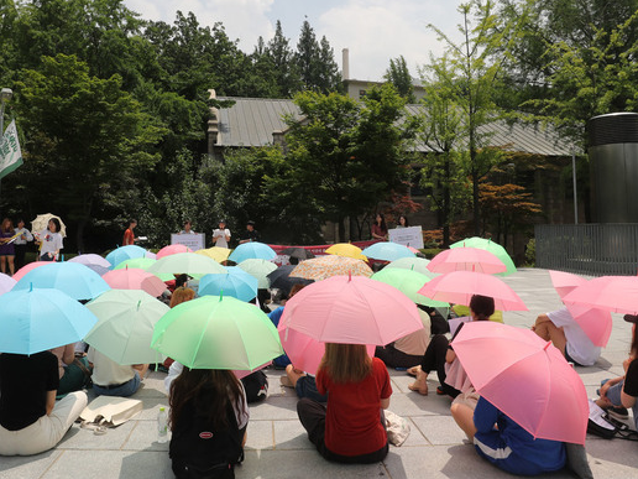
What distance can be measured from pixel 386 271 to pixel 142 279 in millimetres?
3751

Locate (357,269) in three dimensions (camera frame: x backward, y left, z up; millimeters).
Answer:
(-7926, -578, -451)

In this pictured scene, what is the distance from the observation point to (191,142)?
36.8 meters

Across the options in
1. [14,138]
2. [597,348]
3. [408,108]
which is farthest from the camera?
[408,108]

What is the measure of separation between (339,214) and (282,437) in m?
20.6

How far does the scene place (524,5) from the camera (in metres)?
30.2

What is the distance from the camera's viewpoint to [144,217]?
85.0 feet

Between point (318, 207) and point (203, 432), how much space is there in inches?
859

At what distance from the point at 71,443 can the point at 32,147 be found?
2453 cm

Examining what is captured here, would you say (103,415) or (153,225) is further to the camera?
(153,225)

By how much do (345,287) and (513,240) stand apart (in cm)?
3378

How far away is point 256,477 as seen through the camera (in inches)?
170

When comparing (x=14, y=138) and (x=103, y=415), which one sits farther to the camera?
(x=14, y=138)

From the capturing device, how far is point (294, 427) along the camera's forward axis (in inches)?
214

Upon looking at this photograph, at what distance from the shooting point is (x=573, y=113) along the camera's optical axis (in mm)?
28150

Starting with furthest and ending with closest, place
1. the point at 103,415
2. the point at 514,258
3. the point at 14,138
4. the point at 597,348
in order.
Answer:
the point at 514,258
the point at 14,138
the point at 597,348
the point at 103,415

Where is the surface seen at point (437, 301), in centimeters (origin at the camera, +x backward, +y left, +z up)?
(-660, -147, -77)

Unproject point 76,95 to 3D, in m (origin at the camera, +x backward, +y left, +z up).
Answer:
(-22.03, 10.93, 6.45)

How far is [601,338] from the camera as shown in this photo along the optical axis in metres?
6.57

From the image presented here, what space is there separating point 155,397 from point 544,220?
118 ft

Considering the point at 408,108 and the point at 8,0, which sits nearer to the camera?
the point at 8,0

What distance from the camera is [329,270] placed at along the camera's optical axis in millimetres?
7839

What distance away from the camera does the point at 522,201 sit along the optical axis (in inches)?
1256
